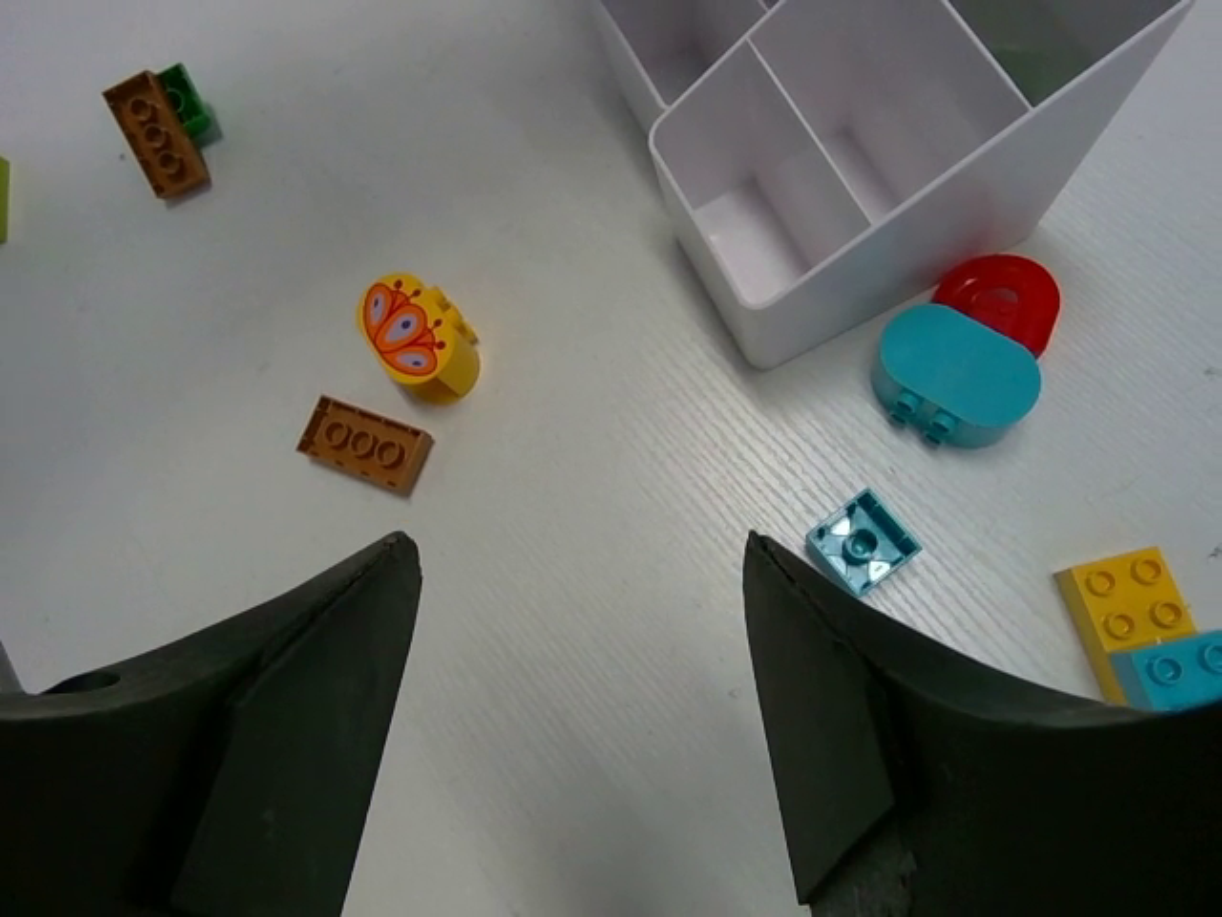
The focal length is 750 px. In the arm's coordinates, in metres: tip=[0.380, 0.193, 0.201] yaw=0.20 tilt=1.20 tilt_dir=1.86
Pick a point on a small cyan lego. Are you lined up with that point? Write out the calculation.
Small cyan lego: at (863, 543)
Spot straight below the gripper: (685, 635)
Offset right in the picture ≈ 0.075 m
Offset up in the picture ≈ 0.034 m
Picture right, in the arm's axes = (cos(yaw), sin(yaw)) = (cos(0.20), sin(0.20)) = (0.980, 0.199)
Picture up, in the arm's axes = (-sin(yaw), cos(yaw)) = (-0.199, 0.980)
Move = offset right × picture right + offset up × picture up = 0.075 × (0.980, 0.199) + 0.034 × (-0.199, 0.980) = (0.067, 0.048) m
New position = tip + move = (0.380, 0.193) + (0.067, 0.048) = (0.447, 0.241) m
Length of the move = √(0.067² + 0.048²) = 0.082 m
Lined up (within 0.02 m)? 0.082 ≥ 0.02, so no
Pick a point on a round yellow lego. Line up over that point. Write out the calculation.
Round yellow lego: at (422, 339)
Spot straight below the gripper: (685, 635)
Offset right in the picture ≈ -0.117 m
Offset up in the picture ≈ 0.133 m
Picture right, in the arm's axes = (cos(yaw), sin(yaw)) = (cos(0.20), sin(0.20)) = (0.980, 0.199)
Picture up, in the arm's axes = (-sin(yaw), cos(yaw)) = (-0.199, 0.980)
Move = offset right × picture right + offset up × picture up = -0.117 × (0.980, 0.199) + 0.133 × (-0.199, 0.980) = (-0.141, 0.107) m
New position = tip + move = (0.380, 0.193) + (-0.141, 0.107) = (0.239, 0.300) m
Length of the move = √((-0.141)² + 0.107²) = 0.177 m
Lined up to begin with (within 0.02 m)? 0.177 ≥ 0.02, so no
